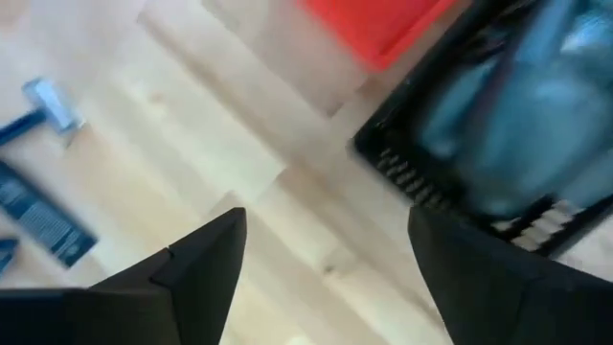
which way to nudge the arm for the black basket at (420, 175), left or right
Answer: right
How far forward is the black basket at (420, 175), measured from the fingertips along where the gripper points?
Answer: about 81 millimeters
